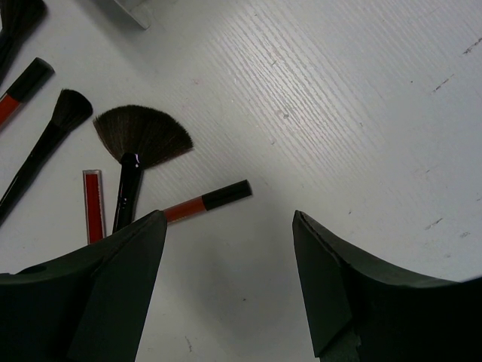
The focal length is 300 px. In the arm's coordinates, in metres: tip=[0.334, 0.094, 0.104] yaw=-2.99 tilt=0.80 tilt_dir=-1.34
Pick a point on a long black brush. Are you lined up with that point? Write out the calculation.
Long black brush: at (143, 137)
Going straight down, the gripper lands at: (242, 197)
Offset right in the picture ≈ -0.080 m
Offset up in the picture ≈ 0.047 m
Picture right, in the arm's axes = (cos(yaw), sin(yaw)) = (cos(-2.99), sin(-2.99)) = (-0.989, -0.151)
Picture up, in the arm's axes = (-sin(yaw), cos(yaw)) = (0.151, -0.989)
Move = offset right × picture right + offset up × picture up = -0.080 × (-0.989, -0.151) + 0.047 × (0.151, -0.989) = (0.086, -0.034) m
Target = tip + move = (0.334, 0.094) + (0.086, -0.034) = (0.420, 0.060) m
Distance to move = √(0.086² + (-0.034)²) = 0.092 m
Lined up (within 0.02 m)? 0.092 ≥ 0.02, so no
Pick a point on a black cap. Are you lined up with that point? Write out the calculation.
Black cap: at (34, 77)
Going straight down, the gripper lands at: (242, 197)
Offset right in the picture ≈ -0.170 m
Offset up in the picture ≈ 0.095 m
Picture right, in the arm's axes = (cos(yaw), sin(yaw)) = (cos(-2.99), sin(-2.99)) = (-0.989, -0.151)
Picture up, in the arm's axes = (-sin(yaw), cos(yaw)) = (0.151, -0.989)
Move = offset right × picture right + offset up × picture up = -0.170 × (-0.989, -0.151) + 0.095 × (0.151, -0.989) = (0.182, -0.068) m
Target = tip + move = (0.334, 0.094) + (0.182, -0.068) = (0.516, 0.026) m
Distance to move = √(0.182² + (-0.068)²) = 0.194 m
Lined up (within 0.02 m)? 0.194 ≥ 0.02, so no
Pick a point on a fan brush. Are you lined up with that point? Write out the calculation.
Fan brush: at (22, 15)
Going straight down, the gripper lands at: (242, 197)
Offset right in the picture ≈ -0.175 m
Offset up in the picture ≈ 0.142 m
Picture right, in the arm's axes = (cos(yaw), sin(yaw)) = (cos(-2.99), sin(-2.99)) = (-0.989, -0.151)
Picture up, in the arm's axes = (-sin(yaw), cos(yaw)) = (0.151, -0.989)
Move = offset right × picture right + offset up × picture up = -0.175 × (-0.989, -0.151) + 0.142 × (0.151, -0.989) = (0.195, -0.114) m
Target = tip + move = (0.334, 0.094) + (0.195, -0.114) = (0.529, -0.020) m
Distance to move = √(0.195² + (-0.114)²) = 0.226 m
Lined up (within 0.02 m)? 0.226 ≥ 0.02, so no
